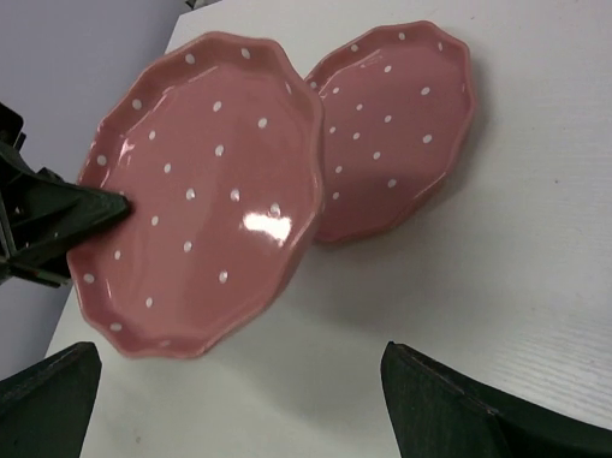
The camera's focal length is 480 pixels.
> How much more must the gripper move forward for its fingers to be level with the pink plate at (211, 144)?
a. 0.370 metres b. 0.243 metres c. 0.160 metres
c.
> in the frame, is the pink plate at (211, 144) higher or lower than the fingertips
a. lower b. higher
b.
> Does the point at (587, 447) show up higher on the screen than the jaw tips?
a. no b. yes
a.
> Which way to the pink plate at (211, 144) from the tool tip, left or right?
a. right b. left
b.
